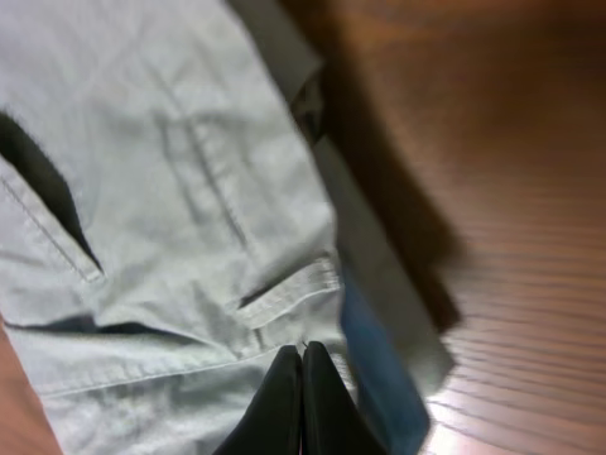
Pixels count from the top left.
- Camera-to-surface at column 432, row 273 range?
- around 172 millimetres
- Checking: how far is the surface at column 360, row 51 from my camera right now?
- around 165 millimetres
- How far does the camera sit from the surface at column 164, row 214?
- around 153 millimetres
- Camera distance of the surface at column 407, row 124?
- around 164 millimetres
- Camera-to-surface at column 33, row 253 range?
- around 176 millimetres
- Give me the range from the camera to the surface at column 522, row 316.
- around 162 millimetres
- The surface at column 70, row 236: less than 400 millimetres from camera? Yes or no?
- yes
